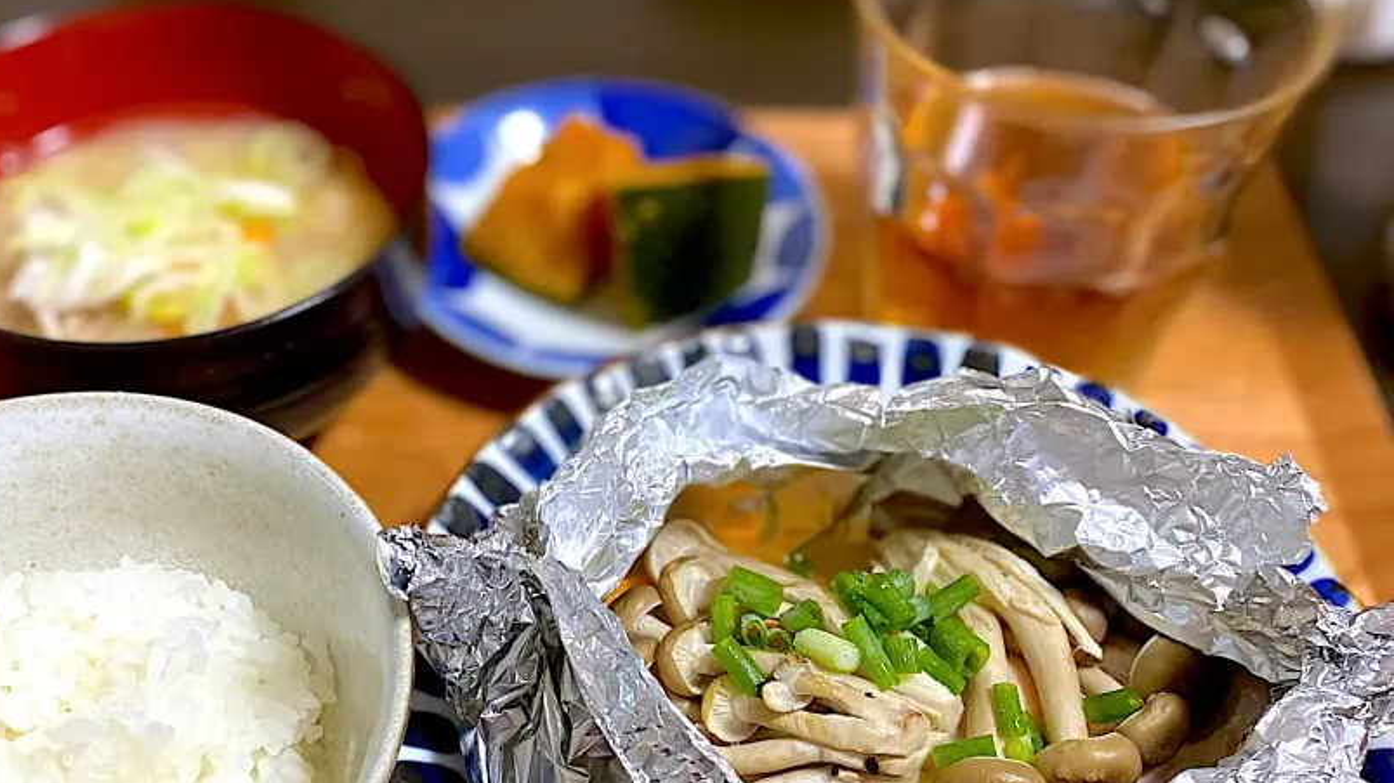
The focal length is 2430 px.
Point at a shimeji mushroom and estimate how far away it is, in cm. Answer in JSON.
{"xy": [1019, 615], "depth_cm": 38.2}
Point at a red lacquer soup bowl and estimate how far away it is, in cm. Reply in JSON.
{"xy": [113, 92], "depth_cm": 48.4}
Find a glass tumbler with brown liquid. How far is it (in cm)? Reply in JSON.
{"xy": [1070, 105], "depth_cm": 48.2}
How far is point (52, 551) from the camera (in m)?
0.399
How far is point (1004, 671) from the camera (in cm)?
37.7
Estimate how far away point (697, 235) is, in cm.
47.2
